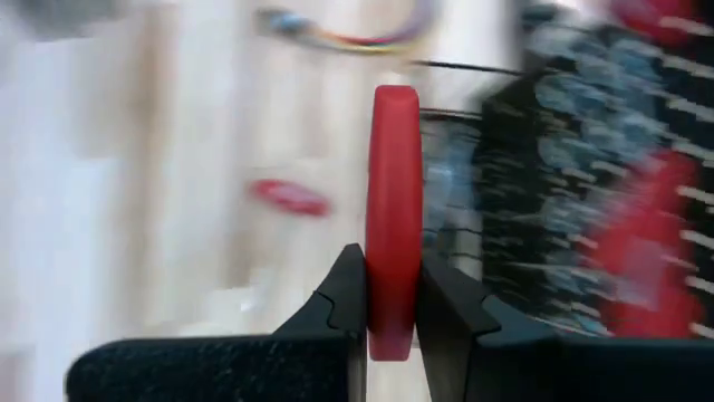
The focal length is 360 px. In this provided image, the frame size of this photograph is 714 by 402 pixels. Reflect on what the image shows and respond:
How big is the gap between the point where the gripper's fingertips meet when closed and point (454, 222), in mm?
288

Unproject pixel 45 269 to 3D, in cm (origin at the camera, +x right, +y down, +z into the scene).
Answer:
(-27.1, 5.7, 30.4)

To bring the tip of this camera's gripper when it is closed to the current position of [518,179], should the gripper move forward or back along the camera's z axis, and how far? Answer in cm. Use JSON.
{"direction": "forward", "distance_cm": 22.1}

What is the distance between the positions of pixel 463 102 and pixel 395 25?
0.12 metres

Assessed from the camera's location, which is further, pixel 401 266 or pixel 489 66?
pixel 489 66

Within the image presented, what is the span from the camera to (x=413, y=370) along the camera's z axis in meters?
0.39

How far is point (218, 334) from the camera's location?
0.34 m

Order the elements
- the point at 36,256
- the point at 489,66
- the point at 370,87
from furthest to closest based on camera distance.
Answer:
the point at 489,66, the point at 370,87, the point at 36,256

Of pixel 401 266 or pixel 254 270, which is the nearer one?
pixel 401 266

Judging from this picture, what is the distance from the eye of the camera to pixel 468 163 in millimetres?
388

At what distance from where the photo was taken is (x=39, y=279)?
302 millimetres

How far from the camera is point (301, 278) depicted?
1.203 feet

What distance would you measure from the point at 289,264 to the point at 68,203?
20.2 cm

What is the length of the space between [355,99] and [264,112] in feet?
0.33

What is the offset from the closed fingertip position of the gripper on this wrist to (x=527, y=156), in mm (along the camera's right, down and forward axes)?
(138, -60, 213)

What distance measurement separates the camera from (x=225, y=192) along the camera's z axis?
1.162ft

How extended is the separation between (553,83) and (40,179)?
0.45 m

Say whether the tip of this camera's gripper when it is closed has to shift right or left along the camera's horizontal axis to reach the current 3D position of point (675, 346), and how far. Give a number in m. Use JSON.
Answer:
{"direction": "right", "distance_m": 0.021}

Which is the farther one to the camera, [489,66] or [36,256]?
[489,66]

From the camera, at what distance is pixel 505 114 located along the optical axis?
1.140 feet

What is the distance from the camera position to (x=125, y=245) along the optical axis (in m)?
0.32

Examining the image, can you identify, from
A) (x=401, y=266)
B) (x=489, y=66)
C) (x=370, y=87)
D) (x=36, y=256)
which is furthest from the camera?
(x=489, y=66)

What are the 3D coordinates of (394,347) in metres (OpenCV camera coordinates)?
(0.008, 0.037, 0.092)

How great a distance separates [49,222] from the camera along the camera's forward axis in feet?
1.01

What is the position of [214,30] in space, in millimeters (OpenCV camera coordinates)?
(-152, -177, 368)

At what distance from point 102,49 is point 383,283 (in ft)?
1.27

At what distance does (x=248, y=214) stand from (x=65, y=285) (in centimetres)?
16.3
